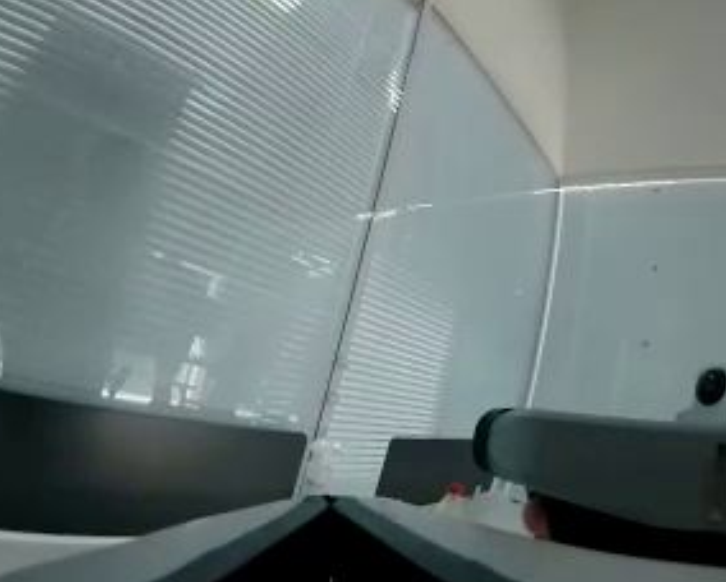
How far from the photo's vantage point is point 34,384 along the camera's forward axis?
438 mm

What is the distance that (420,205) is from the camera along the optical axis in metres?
1.043

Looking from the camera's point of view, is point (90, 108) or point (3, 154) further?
point (90, 108)

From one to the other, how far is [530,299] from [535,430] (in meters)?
1.629

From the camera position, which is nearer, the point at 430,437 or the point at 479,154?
the point at 430,437

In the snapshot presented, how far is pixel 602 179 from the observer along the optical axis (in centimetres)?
169.0

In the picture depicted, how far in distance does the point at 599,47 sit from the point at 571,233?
1185 mm

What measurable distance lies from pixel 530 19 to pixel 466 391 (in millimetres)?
1764

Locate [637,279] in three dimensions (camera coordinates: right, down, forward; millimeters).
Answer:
(1170, -61, 1480)

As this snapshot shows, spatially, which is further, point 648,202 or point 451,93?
point 648,202

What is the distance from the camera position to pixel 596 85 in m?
1.821

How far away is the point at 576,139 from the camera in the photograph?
1828mm

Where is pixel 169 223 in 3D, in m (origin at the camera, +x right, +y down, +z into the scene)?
(-0.315, -0.115, 0.586)

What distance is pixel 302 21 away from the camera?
74.8 cm

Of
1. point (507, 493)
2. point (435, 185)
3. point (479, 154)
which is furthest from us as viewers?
point (507, 493)

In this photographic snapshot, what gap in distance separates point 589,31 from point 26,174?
2725mm

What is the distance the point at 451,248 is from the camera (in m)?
1.150

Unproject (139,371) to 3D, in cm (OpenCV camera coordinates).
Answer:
(-36.1, 12.8, 55.4)

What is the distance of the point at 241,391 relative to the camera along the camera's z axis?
0.685 metres

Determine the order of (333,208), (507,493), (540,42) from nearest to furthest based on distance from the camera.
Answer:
(333,208), (507,493), (540,42)

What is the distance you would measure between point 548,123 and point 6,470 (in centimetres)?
219.7

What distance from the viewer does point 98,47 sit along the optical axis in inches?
18.69

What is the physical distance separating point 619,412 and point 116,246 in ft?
5.741
